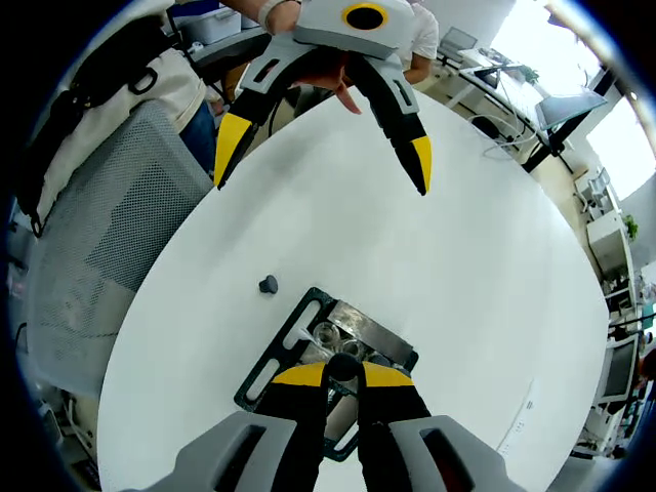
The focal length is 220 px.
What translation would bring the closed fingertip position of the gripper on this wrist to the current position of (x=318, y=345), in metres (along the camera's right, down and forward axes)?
(-0.019, 0.006, 0.034)

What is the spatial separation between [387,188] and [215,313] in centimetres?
25.7

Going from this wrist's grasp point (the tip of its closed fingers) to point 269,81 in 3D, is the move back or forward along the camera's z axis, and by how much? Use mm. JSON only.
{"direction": "back", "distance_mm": 22}

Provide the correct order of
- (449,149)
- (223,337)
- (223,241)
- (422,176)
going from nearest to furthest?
1. (422,176)
2. (223,337)
3. (223,241)
4. (449,149)

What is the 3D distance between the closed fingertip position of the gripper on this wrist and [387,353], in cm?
5.9

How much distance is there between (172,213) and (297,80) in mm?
228

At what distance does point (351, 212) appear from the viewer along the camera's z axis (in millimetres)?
251

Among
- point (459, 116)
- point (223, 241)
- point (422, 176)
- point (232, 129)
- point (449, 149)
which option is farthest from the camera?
point (459, 116)

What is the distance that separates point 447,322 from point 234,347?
238 millimetres

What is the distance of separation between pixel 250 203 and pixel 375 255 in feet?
0.53

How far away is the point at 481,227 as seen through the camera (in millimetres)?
273

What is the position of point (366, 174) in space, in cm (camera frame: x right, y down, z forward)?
(3.9, -11.3, 27.2)

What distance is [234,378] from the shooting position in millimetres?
181

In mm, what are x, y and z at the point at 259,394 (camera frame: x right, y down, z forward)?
(-79, 137, 179)

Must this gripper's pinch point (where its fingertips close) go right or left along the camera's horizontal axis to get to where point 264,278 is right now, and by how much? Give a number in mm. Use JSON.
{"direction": "left", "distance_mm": 80}

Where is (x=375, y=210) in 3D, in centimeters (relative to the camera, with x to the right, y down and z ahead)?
(4.7, -5.9, 25.6)

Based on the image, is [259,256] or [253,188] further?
[253,188]

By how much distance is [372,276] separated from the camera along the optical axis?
231mm

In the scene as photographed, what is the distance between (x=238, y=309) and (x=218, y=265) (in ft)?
0.18

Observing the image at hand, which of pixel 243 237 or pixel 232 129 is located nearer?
pixel 232 129

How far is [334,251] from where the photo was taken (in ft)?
0.77

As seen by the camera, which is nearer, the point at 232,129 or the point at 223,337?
the point at 232,129

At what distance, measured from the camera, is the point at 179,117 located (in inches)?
6.82

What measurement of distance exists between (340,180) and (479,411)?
0.36 m

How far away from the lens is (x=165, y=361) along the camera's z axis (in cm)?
17.2

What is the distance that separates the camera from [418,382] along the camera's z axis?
0.20 metres

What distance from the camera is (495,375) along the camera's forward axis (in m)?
0.21
